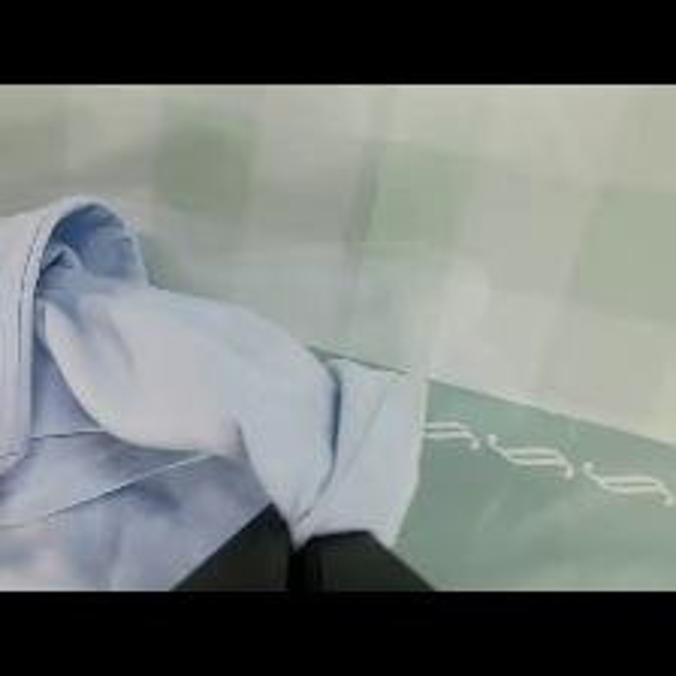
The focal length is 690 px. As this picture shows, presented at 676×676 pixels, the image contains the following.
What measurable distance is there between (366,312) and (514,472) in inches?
3.23

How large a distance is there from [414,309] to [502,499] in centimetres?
8.1

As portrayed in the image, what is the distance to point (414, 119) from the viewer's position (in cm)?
23.1

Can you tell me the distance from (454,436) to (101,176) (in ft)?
0.562

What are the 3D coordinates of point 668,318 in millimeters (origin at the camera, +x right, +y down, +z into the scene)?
(122, -19, 227)

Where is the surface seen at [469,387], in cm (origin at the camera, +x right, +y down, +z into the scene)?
(6.5, 0.4, 25.6)

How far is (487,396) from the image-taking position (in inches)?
10.03

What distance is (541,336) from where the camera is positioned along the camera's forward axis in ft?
0.792

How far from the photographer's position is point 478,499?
268 millimetres

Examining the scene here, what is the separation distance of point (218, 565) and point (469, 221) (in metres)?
0.151

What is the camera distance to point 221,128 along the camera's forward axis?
252 millimetres

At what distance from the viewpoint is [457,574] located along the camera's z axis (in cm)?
28.1

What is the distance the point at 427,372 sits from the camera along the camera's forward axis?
10.19 inches

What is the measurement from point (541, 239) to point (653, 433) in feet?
0.255

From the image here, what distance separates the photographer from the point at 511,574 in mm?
274

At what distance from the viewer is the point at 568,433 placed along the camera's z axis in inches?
9.81

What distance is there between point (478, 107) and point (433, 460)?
0.128 metres

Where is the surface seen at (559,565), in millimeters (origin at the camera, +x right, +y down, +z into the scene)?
(102, 73, 266)
